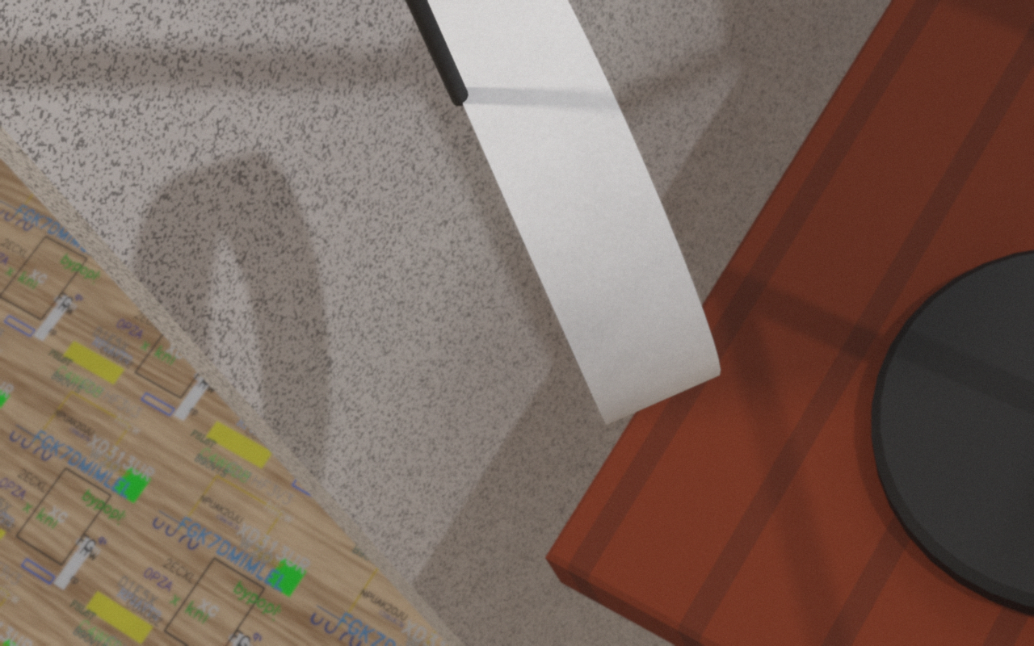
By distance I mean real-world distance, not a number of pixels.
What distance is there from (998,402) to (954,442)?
0.062ft

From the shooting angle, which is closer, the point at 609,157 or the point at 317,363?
the point at 609,157

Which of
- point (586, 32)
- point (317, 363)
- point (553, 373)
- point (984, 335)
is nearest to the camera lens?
point (984, 335)

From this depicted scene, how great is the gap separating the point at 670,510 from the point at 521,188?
278 mm

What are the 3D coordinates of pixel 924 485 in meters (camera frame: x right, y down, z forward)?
(0.124, 0.050, 0.521)

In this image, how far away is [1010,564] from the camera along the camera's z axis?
1.655ft

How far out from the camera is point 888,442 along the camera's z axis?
0.53m

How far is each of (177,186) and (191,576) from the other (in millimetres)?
1169

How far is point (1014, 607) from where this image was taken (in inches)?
19.98

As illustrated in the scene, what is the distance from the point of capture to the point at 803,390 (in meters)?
0.56

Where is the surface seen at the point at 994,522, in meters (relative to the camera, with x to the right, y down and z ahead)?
(0.143, 0.060, 0.511)

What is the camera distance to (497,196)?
647 millimetres

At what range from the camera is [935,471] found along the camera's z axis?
1.714 feet

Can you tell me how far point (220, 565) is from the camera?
1.59 meters

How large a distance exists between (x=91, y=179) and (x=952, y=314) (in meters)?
0.27

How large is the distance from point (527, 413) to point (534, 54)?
46.8cm

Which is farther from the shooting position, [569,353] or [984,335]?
[569,353]

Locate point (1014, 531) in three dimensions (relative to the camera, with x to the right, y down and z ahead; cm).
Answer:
(14.8, 6.2, 50.9)

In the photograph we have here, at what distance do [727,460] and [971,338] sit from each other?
86 millimetres

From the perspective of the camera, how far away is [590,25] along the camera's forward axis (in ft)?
2.15

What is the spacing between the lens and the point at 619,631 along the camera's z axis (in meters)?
1.00

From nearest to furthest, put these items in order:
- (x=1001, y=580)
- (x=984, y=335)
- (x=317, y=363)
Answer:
(x=1001, y=580) → (x=984, y=335) → (x=317, y=363)

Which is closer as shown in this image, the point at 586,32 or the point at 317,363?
the point at 317,363
